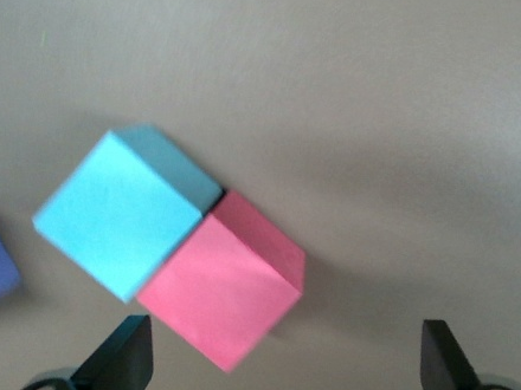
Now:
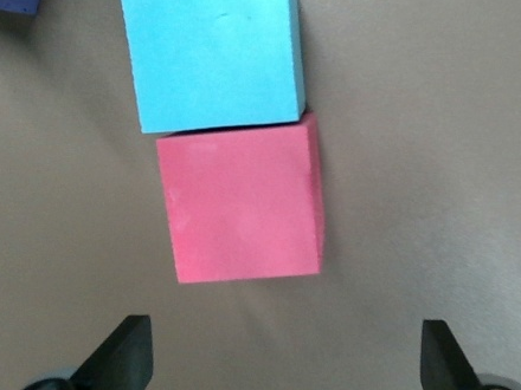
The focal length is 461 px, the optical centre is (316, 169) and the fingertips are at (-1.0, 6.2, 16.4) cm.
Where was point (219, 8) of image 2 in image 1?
[101, 192]
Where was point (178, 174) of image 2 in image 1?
[166, 308]
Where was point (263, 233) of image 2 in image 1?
[246, 298]
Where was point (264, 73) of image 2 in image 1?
[158, 205]
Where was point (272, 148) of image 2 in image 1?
[203, 244]
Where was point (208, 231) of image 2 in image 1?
[214, 325]
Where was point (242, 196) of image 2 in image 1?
[214, 287]
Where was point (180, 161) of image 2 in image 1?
[160, 299]
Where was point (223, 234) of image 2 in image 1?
[223, 319]
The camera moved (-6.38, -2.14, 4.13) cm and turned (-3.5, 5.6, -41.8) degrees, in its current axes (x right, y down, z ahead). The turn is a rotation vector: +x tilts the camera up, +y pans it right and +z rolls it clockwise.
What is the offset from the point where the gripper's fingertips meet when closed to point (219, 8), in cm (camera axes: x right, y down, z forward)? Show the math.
Match in image 1: (101, 192)
Lens distortion: small
Without the rotation = (101, 192) rotated by (3.5, -5.6, 41.8) degrees = (98, -8)
Shift in x = 98 - 219 = -121 px
Pixels from centre = 98 - 316 = -218 px
Depth = (focal length * move right - pixels from centre * move ahead) / shift = (461 * (-6.38) - (-218) * 4.13) / (-121) = (-2941.18 - (-900.34)) / (-121) = -2040.84 / (-121) = 16.9 cm
Right of the camera = (x - centre x) * depth / focal length = (219 - 316) * 16.9 / 461 = -3.6 cm
Down from the camera = (y - centre y) * depth / focal length = (8 - 169) * 16.9 / 461 = -5.9 cm
From the fingertips = (right, down, depth) - fingertips = (-3.6, -5.9, 16.9) - (-1.0, 6.2, 16.4) = (-2.6, -12.1, 0.5) cm
Would closing now pinch that exact spot? no
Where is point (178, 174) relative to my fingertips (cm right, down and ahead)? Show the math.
Match in image 1: (166, 308)
Lens distortion: small
Without the rotation = (166, 308) rotated by (3.5, -5.6, 41.8) degrees = (72, 130)
Shift in x = 72 - 178 = -106 px
Pixels from centre = 72 - 316 = -244 px
Depth = (focal length * move right - pixels from centre * move ahead) / shift = (461 * (-6.38) - (-244) * 4.13) / (-106) = (-2941.18 - (-1007.72)) / (-106) = -1933.46 / (-106) = 18.2 cm
Right of the camera = (x - centre x) * depth / focal length = (178 - 316) * 18.2 / 461 = -5.4 cm
Down from the camera = (y - centre y) * depth / focal length = (174 - 169) * 18.2 / 461 = 0.2 cm
From the fingertips = (right, down, depth) - fingertips = (-5.4, 0.2, 18.2) - (-1.0, 6.2, 16.4) = (-4.4, -6.0, 1.8) cm
Would closing now pinch that exact spot? no
